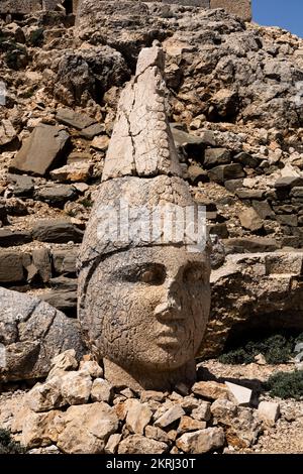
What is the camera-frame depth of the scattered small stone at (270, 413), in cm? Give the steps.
Edges: (269, 401), (269, 426)
True span parallel to the image plane ≈ 18.5 cm
Apparent span = 426 − 401 = 25 px
Focal length ≈ 600 px
Depth = focal length × true span ÷ apparent span = 600 × 18.5 ÷ 25 = 444.0 cm
